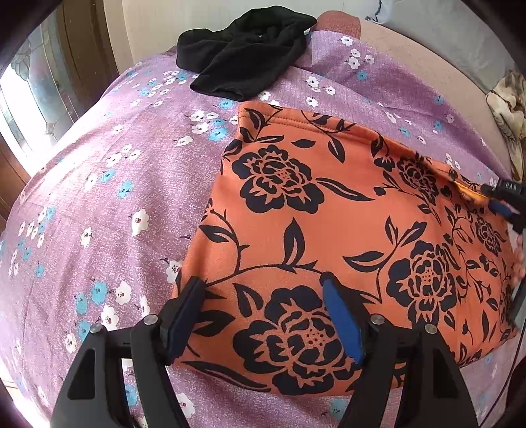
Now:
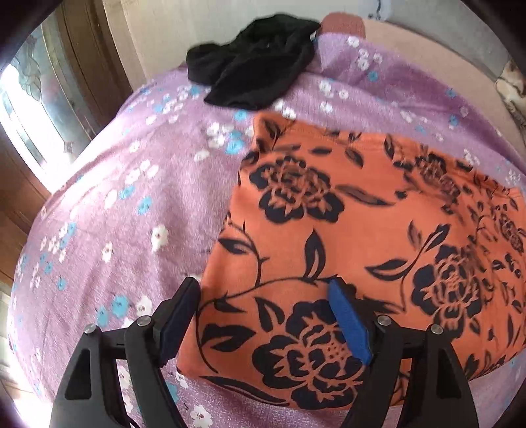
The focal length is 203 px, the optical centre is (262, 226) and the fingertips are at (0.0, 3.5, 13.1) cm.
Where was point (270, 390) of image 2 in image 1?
[251, 375]
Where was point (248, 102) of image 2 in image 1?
[234, 91]
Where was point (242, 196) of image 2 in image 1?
[224, 184]
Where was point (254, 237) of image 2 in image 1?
[235, 224]
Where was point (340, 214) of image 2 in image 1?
[320, 206]
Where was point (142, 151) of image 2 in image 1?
[125, 134]
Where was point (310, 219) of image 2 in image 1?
[290, 209]
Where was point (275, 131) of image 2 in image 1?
[260, 121]
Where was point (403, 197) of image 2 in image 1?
[382, 193]
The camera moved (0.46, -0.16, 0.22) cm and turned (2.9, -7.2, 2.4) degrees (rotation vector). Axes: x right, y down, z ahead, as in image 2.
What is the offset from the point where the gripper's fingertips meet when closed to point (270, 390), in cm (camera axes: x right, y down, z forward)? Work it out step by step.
In image 1: (251, 375)
Lens distortion: too large to triangulate
Depth by eye ~ 8.2 cm
Right of the camera ~ 0.5 cm
Down from the camera ~ 8.8 cm
From the fingertips = (right, down, depth) - fingertips = (0.5, 8.8, 8.2) - (0.0, 3.5, 13.1) = (0.5, 5.3, -4.9) cm
If I closed now, would that point be between the fingertips? no
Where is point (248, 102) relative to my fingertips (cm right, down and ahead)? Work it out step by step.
In image 1: (234, 91)
Lens distortion: too large to triangulate
Depth by eye ~ 27.2 cm
Right of the camera ~ -2.2 cm
Down from the camera ~ -19.3 cm
From the fingertips = (right, down, depth) - fingertips = (-2.2, -19.3, 27.2) - (0.0, 3.5, 13.1) = (-2.2, -22.8, 14.1) cm
If I closed now, would that point be between the fingertips? no
